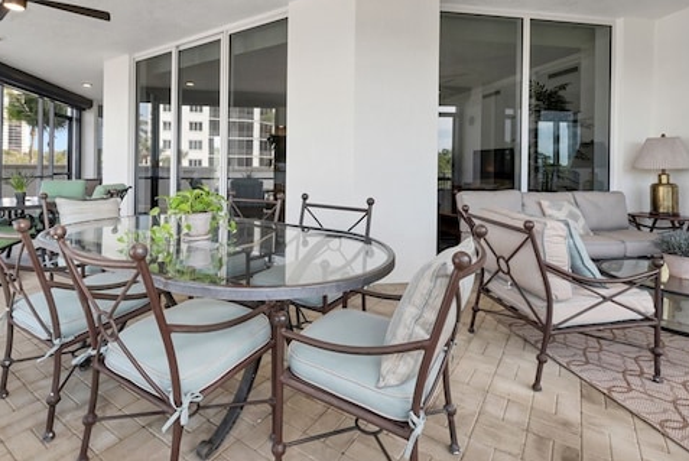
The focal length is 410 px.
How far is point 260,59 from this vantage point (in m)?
4.45

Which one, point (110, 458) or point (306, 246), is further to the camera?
point (306, 246)

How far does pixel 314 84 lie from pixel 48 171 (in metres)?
7.79

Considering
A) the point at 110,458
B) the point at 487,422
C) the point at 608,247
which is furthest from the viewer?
the point at 608,247

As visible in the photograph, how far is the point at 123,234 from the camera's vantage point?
2173 mm

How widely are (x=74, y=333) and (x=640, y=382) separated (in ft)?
8.76

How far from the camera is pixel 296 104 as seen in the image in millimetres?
3938

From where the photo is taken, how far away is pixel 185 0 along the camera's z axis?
3.73m

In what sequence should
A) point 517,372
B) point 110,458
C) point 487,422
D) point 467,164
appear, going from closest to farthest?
point 110,458, point 487,422, point 517,372, point 467,164

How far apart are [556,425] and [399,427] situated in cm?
99

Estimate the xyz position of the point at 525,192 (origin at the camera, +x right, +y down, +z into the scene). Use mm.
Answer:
(1769, -390, 4192)

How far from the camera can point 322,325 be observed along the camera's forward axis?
160 cm

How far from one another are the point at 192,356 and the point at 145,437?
58cm

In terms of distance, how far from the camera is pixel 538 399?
204 cm

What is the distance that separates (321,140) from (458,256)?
9.83 ft

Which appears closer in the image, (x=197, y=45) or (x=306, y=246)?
(x=306, y=246)

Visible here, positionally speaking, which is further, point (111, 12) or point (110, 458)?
point (111, 12)

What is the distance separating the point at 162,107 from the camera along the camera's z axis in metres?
5.43

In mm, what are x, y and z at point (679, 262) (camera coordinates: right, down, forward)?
(1994, 177, 2644)

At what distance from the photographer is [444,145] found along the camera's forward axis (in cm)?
427

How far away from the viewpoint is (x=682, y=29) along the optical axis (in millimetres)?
4348

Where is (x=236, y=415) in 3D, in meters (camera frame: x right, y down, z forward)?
(-0.45, 0.75, 1.70)

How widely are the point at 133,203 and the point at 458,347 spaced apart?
5.20 m
